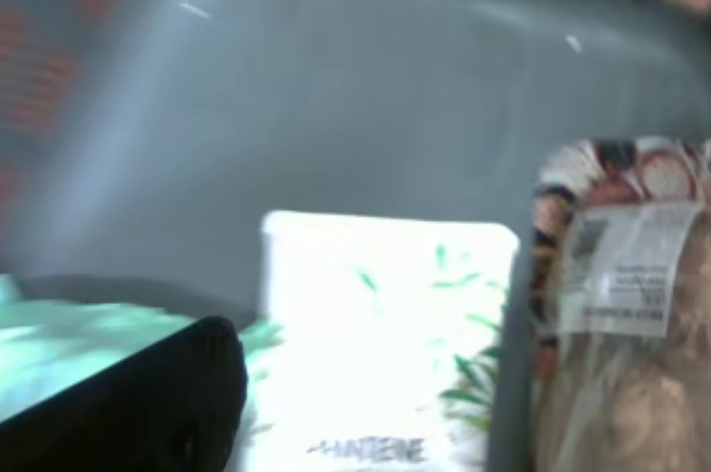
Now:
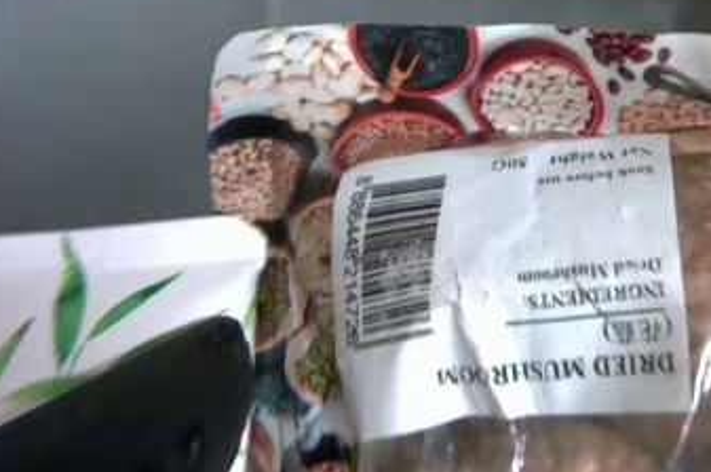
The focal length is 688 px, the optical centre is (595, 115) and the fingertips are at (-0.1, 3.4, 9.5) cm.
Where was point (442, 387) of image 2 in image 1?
[585, 314]
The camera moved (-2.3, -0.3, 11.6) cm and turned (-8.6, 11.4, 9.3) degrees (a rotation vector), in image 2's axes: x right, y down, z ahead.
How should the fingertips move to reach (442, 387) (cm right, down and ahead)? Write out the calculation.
In image 1: (585, 314)
Lens distortion: small
With the camera's turn undone = (585, 314) rotated by (8.6, -11.4, -9.3) degrees = (473, 219)
Shift in y = 219 - 387 = -168 px
Pixels from centre = 219 - 115 = 104 px
Depth = (focal length * move down - pixels from centre * move ahead) / shift = (688 * (-0.3) - 104 * 11.6) / (-168) = (-206.4 - 1206.4) / (-168) = -1412.8 / (-168) = 8.4 cm
Right of the camera = (x - centre x) * depth / focal length = (442 - 595) * 8.4 / 688 = -1.9 cm
Down from the camera = (y - centre y) * depth / focal length = (387 - 115) * 8.4 / 688 = 3.3 cm
From the fingertips = (right, down, depth) - fingertips = (-1.9, 3.3, 8.4) - (-0.1, 3.4, 9.5) = (-1.8, -0.1, -1.1) cm
If I closed now, would that point be between the fingertips? yes
